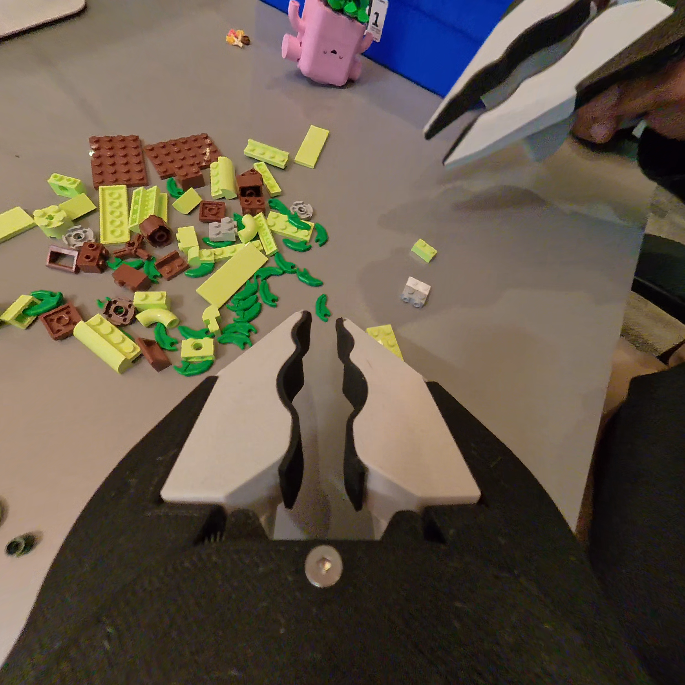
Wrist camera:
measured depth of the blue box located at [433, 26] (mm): 296
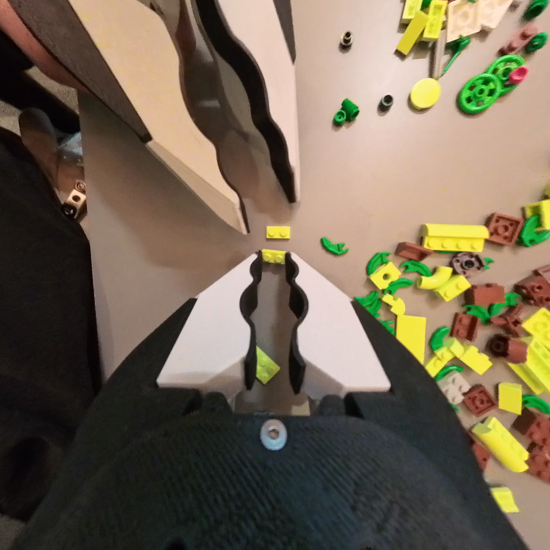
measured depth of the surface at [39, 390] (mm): 151
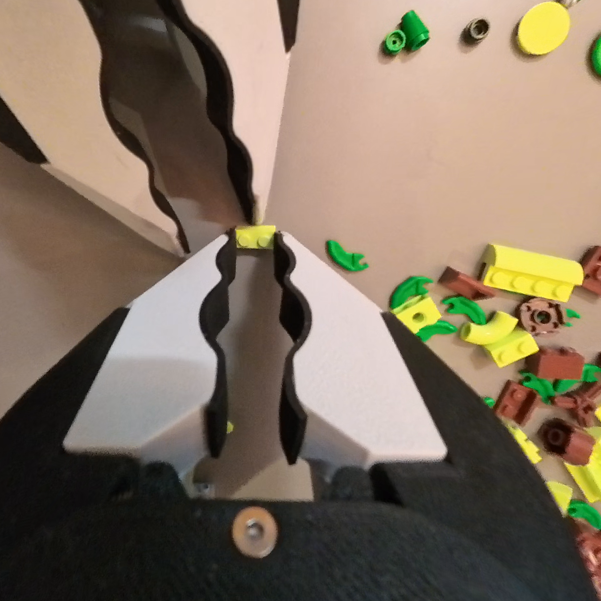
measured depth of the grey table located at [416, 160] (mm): 150
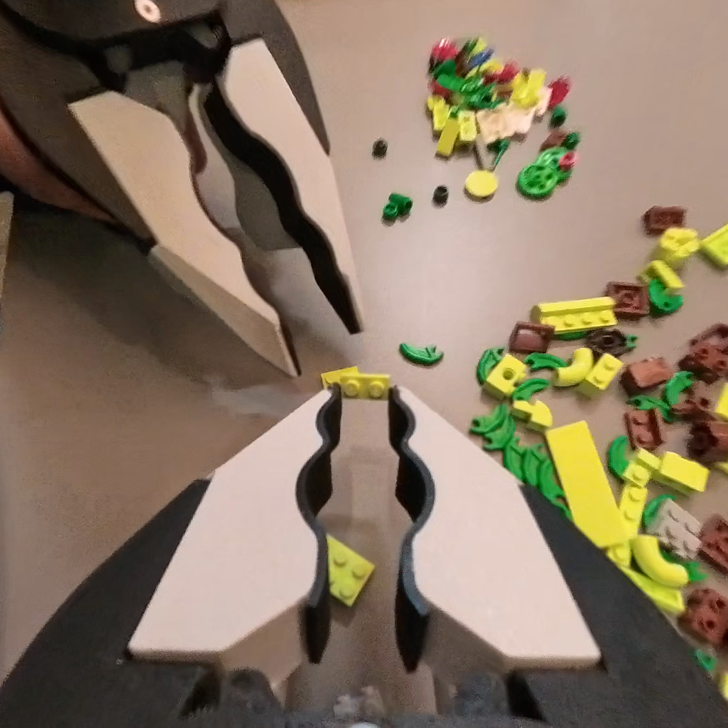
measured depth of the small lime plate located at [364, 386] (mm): 156
